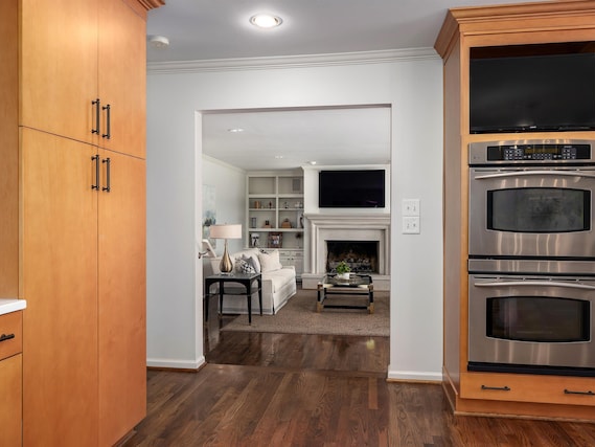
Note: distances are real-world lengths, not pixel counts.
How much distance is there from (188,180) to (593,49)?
113 inches

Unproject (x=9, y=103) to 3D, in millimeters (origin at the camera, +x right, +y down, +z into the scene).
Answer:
(-1021, -427, 1657)

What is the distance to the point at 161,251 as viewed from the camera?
3734mm

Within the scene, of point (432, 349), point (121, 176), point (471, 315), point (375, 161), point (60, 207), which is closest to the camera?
point (60, 207)

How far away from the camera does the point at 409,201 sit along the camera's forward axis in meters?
3.43

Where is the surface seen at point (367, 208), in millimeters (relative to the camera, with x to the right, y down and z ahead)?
(1402, -292, 9316)

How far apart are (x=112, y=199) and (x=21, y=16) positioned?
0.88 m

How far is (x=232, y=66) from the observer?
3.62 meters

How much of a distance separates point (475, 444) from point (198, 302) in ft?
7.33

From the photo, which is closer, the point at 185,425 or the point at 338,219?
the point at 185,425

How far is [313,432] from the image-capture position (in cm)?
261

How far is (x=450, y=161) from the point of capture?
3172 mm

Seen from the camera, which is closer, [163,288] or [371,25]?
[371,25]

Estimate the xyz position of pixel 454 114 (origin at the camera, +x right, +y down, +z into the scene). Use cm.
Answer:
(102, -71, 303)

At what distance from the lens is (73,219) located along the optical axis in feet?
6.46

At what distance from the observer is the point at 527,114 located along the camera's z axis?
2.79 metres

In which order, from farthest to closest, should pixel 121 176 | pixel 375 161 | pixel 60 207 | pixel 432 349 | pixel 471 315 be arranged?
1. pixel 375 161
2. pixel 432 349
3. pixel 471 315
4. pixel 121 176
5. pixel 60 207

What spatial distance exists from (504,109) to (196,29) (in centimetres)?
200

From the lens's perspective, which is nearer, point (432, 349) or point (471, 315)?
point (471, 315)

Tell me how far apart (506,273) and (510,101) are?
3.41ft

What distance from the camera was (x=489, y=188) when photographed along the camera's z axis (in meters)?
2.77

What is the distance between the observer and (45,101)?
1.78 metres

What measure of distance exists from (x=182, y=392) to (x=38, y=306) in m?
1.71
